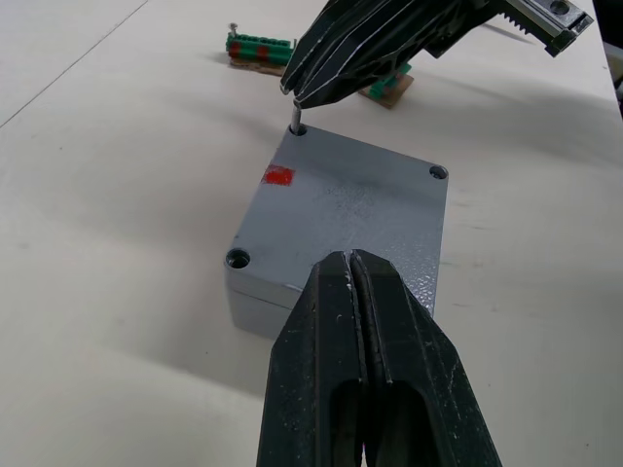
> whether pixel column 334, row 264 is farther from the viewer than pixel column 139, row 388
No.
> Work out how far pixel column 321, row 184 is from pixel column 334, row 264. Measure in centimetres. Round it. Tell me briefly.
6 centimeters or so.
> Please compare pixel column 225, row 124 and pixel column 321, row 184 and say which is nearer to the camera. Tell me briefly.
Going with pixel column 321, row 184.
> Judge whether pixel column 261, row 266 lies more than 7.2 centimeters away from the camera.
Yes.
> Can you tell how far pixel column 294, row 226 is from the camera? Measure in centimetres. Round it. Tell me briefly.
Somewhere near 13 centimeters.
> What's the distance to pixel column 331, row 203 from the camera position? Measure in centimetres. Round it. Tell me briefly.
Roughly 14 centimeters from the viewpoint.
